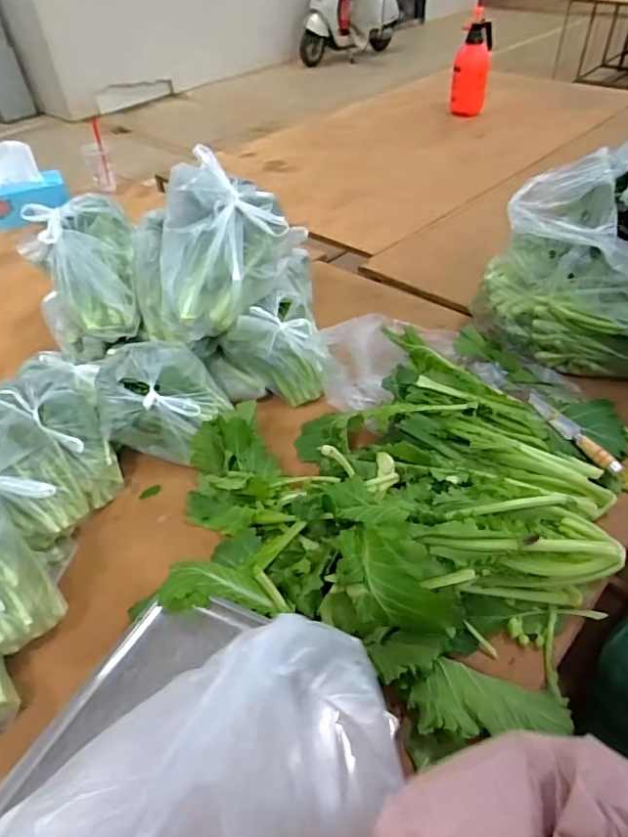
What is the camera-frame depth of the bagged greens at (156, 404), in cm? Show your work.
Edges: (102, 403), (231, 404)
Physical size across the view ≈ 22.7 cm
Apparent size = √((231 − 102)² + (404 − 403)²) = 129 px
Focal length ≈ 550 px
Depth = focal length × physical size / apparent size = 550 × 22.7 / 129 = 96.8 cm
